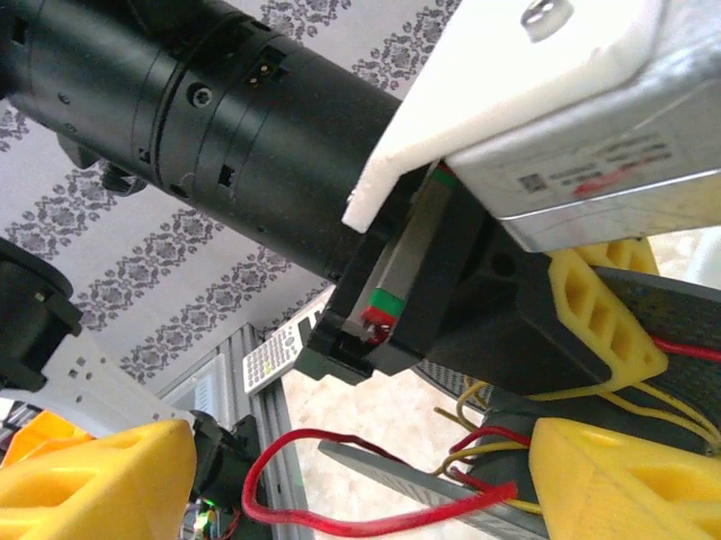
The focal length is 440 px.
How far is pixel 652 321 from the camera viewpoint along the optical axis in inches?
4.87

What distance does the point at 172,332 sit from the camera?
0.791m

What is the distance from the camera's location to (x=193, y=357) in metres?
0.828

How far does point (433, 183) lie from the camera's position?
103 millimetres

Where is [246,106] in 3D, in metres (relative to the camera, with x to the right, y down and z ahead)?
(-0.028, -0.041, 0.108)

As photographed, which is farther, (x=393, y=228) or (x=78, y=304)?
(x=78, y=304)

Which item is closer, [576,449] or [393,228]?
[576,449]

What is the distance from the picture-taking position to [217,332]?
0.819 m

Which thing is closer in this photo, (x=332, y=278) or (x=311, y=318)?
(x=332, y=278)

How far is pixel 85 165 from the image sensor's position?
0.485 ft

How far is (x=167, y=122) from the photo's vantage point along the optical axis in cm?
11.0

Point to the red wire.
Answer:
(338, 527)

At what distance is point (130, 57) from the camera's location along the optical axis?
10.8cm

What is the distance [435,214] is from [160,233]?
686 mm

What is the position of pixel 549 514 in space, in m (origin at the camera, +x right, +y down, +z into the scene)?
(0.037, 0.048, 0.087)

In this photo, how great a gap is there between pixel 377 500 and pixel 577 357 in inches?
16.11

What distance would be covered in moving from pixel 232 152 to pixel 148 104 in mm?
24

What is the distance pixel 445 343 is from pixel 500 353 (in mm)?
17
